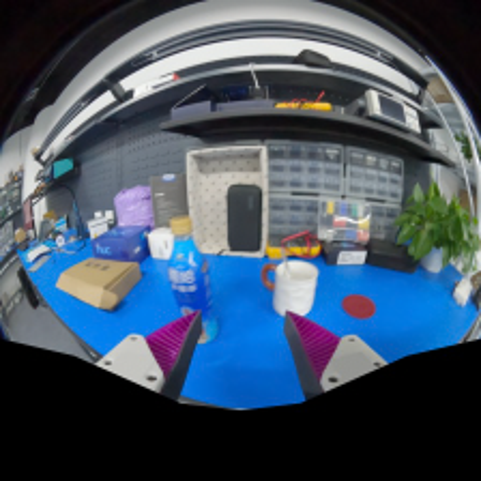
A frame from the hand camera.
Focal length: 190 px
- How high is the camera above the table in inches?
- 10.9 inches
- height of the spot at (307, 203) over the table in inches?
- 6.4 inches
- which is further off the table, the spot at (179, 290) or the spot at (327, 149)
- The spot at (327, 149)
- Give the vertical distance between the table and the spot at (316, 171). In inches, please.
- 10.8 inches
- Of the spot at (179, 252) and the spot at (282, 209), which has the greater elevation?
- The spot at (179, 252)
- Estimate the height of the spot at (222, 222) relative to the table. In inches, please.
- 3.6 inches
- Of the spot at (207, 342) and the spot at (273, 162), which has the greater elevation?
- The spot at (273, 162)
